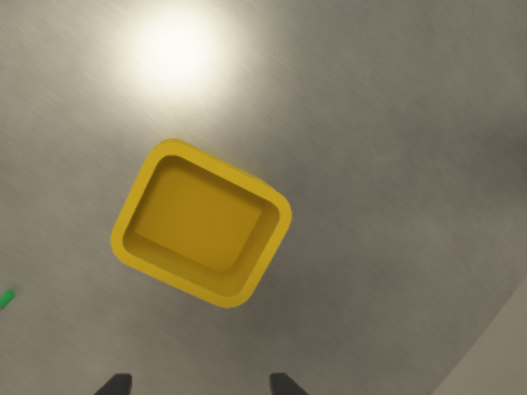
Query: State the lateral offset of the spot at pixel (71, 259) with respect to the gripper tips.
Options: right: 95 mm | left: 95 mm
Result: left: 95 mm
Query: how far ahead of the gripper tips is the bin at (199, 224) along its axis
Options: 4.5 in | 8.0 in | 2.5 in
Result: 8.0 in
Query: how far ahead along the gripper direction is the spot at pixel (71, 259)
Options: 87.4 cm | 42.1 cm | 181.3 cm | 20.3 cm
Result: 20.3 cm
